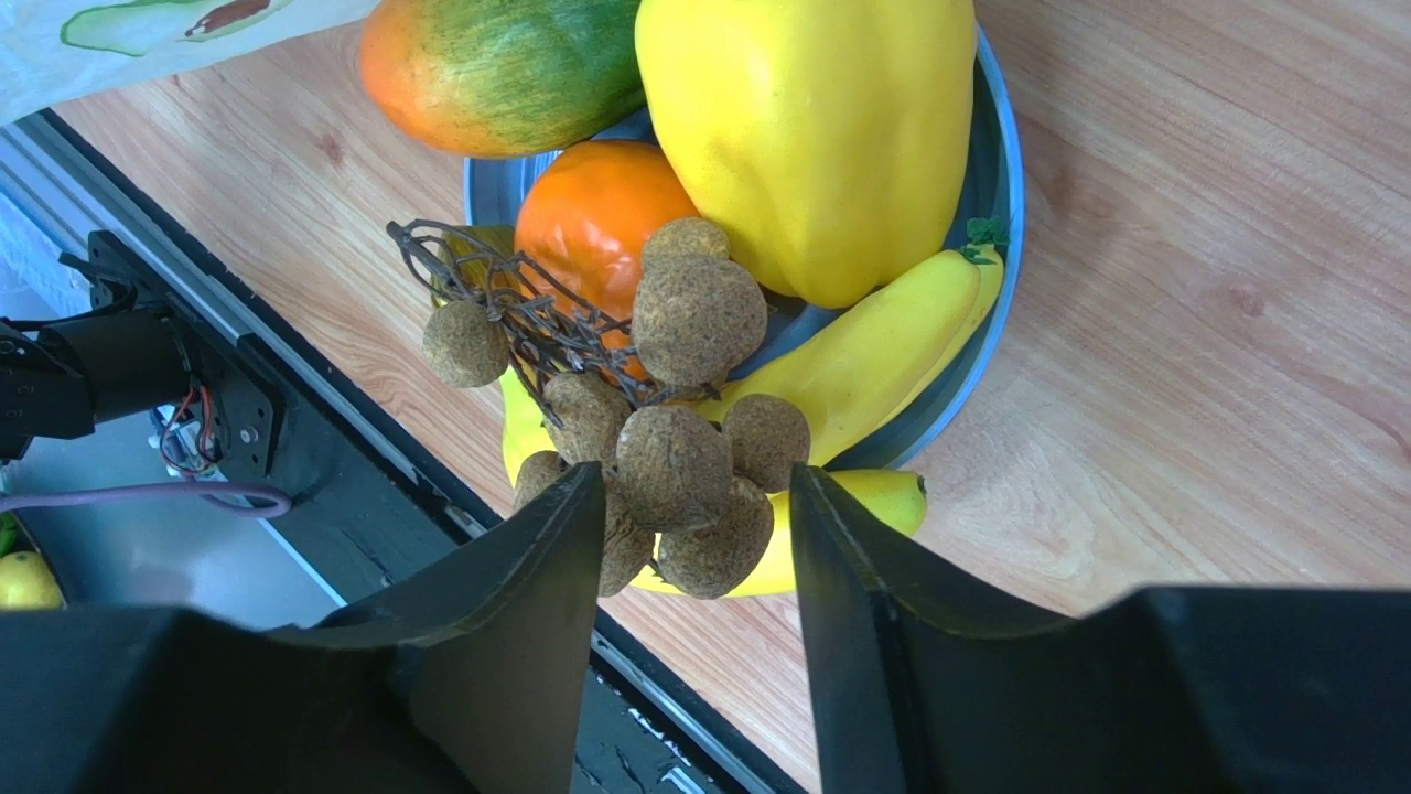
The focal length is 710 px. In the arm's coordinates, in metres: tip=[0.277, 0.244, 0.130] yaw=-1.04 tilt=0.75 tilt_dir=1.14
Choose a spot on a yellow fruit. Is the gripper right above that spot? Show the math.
Yellow fruit: at (889, 489)
Spot straight below the gripper: (693, 476)
Offset right in the image ≈ 0.026 m
Offset up in the image ≈ -0.025 m
Image right, in the arm's axes = (cos(yaw), sin(yaw)) = (cos(-1.04), sin(-1.04)) = (0.506, -0.862)
Image up, in the arm's axes = (-sin(yaw), cos(yaw)) = (0.862, 0.506)
Move = offset right × image right + offset up × image up = 0.026 × (0.506, -0.862) + (-0.025) × (0.862, 0.506) = (-0.008, -0.035) m
Goal = tip + move = (0.277, 0.244) + (-0.008, -0.035) = (0.269, 0.209) m
Length of the move = √((-0.008)² + (-0.035)²) = 0.036 m
Lined up (within 0.02 m)? 0.036 ≥ 0.02, so no
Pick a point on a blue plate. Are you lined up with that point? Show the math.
Blue plate: at (497, 178)
Spot straight below the gripper: (693, 476)
Offset right in the image ≈ -0.138 m
Offset up in the image ≈ 0.063 m
Image right, in the arm's axes = (cos(yaw), sin(yaw)) = (cos(-1.04), sin(-1.04)) = (0.506, -0.862)
Image up, in the arm's axes = (-sin(yaw), cos(yaw)) = (0.862, 0.506)
Move = offset right × image right + offset up × image up = -0.138 × (0.506, -0.862) + 0.063 × (0.862, 0.506) = (-0.016, 0.151) m
Goal = tip + move = (0.277, 0.244) + (-0.016, 0.151) = (0.261, 0.395) m
Length of the move = √((-0.016)² + 0.151²) = 0.152 m
Lined up (within 0.02 m)? 0.152 ≥ 0.02, so no
